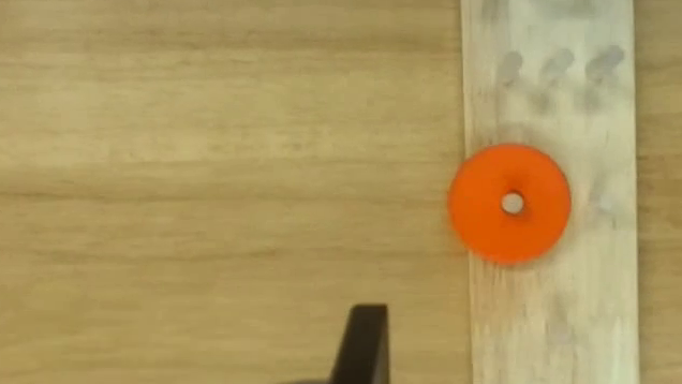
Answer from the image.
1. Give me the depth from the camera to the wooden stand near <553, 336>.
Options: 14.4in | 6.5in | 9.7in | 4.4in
9.7in
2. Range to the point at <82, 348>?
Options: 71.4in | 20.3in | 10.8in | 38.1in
10.8in
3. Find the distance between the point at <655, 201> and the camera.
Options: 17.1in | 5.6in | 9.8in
9.8in
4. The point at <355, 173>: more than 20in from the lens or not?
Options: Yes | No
No
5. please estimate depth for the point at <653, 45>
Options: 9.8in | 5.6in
9.8in
